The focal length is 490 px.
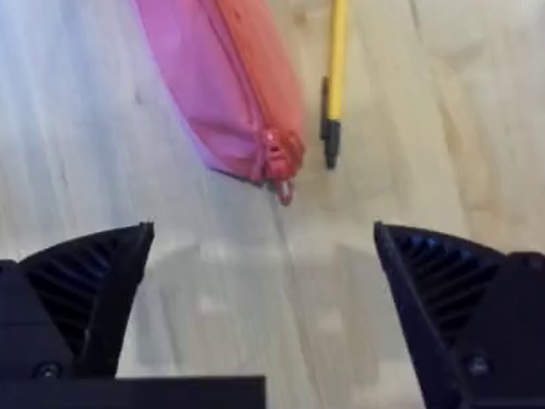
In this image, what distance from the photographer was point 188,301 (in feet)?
1.155

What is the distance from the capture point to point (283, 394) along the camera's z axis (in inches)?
13.98

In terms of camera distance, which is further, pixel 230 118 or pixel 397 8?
pixel 397 8

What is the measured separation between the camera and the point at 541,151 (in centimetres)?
37.1

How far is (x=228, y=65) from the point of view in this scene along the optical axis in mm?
273

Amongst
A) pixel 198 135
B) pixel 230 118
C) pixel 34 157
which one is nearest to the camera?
pixel 230 118

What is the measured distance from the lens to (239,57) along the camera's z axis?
0.272m

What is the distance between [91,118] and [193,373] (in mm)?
196

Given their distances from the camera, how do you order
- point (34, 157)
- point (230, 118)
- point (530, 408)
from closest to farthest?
point (530, 408) < point (230, 118) < point (34, 157)

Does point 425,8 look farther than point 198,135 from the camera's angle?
Yes

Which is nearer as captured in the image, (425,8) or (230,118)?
(230,118)

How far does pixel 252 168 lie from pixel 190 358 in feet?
0.483

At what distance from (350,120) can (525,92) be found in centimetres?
13.4

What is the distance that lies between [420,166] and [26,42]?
11.71 inches

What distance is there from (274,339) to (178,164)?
0.470 feet

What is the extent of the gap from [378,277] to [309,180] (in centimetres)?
8.6

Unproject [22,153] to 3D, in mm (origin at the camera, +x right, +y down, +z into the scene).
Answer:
(-177, -36, 344)

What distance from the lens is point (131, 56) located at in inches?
13.77

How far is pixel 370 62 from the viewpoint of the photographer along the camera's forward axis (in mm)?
362

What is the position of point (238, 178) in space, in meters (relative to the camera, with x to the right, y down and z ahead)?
(-0.025, -0.019, 0.355)

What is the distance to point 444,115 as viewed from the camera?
36.6 cm

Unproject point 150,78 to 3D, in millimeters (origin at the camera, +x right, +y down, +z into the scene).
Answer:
(-88, -90, 351)

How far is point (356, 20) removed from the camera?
1.187 feet
